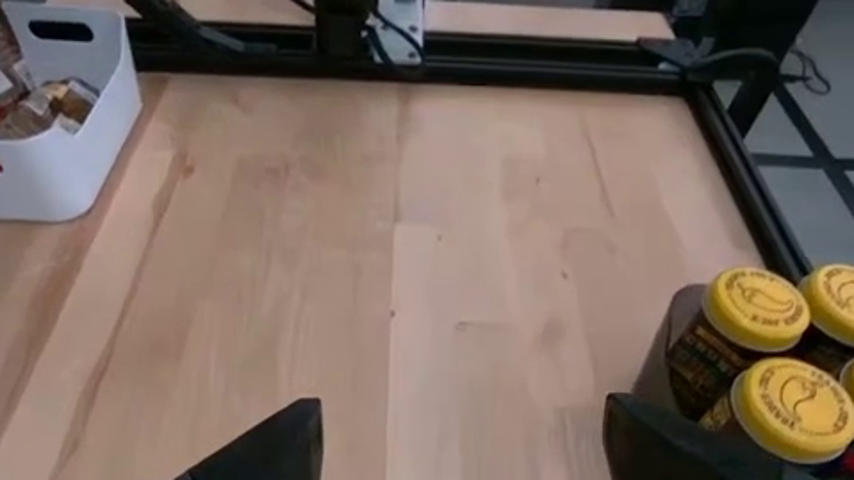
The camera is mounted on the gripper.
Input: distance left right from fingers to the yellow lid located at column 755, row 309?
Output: 16.5 cm right
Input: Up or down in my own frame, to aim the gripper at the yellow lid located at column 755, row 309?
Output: down
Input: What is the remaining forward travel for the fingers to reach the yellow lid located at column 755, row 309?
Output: 17.7 cm
